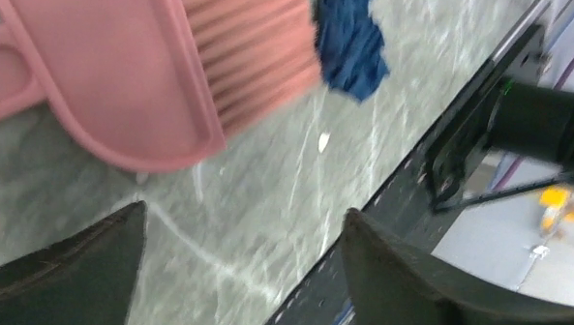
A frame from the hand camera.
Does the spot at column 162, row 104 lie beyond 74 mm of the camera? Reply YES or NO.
YES.

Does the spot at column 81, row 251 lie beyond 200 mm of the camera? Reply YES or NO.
NO.

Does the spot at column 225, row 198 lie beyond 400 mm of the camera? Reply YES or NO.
NO.

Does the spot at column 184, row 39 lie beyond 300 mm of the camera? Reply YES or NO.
NO.

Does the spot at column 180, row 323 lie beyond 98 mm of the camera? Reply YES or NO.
YES.

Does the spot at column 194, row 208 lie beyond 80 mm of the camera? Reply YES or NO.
YES.

